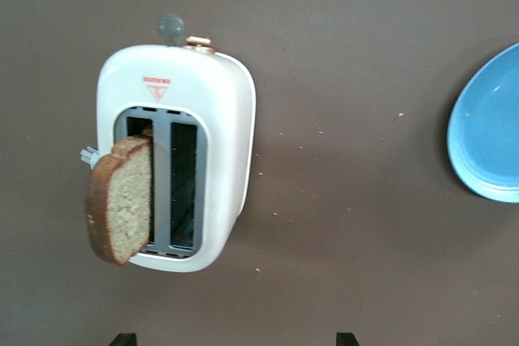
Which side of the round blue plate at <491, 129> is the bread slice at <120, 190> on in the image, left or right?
left
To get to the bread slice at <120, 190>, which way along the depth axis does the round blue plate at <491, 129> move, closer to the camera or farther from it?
closer
